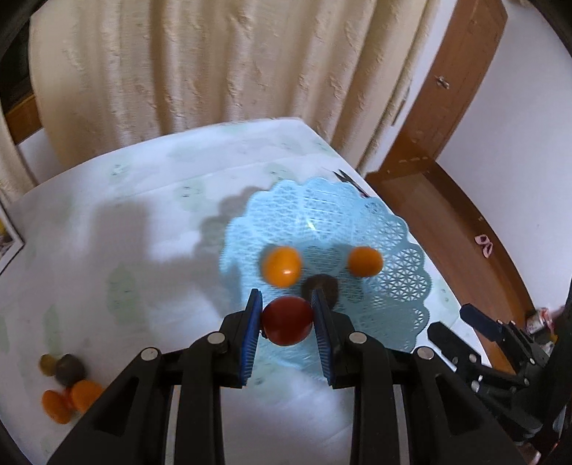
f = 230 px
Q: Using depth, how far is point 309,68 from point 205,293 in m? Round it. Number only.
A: 0.64
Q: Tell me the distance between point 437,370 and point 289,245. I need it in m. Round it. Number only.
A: 0.21
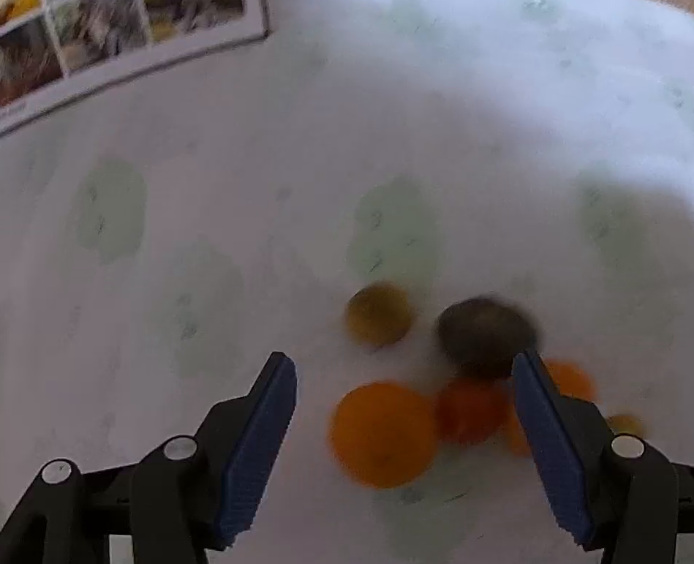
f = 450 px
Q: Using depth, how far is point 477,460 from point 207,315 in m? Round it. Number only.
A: 0.13
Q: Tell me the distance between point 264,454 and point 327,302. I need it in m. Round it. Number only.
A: 0.11
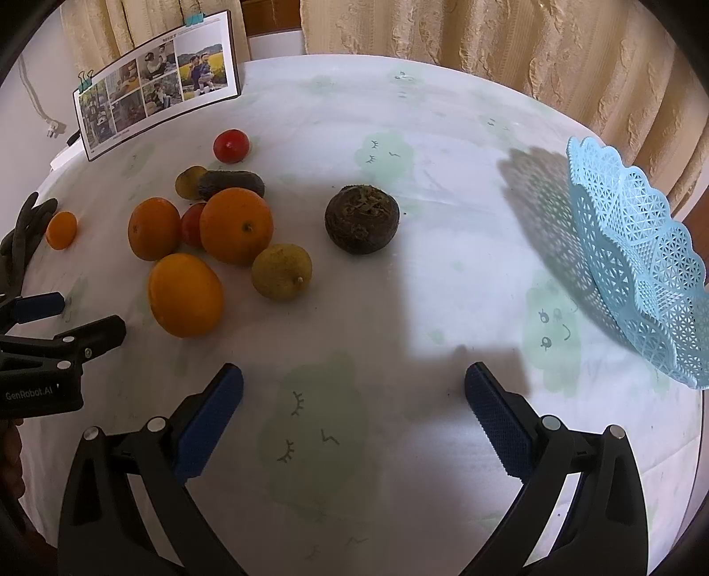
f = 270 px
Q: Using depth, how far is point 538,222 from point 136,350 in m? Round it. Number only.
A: 0.27
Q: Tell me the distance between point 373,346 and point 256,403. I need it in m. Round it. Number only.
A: 0.06
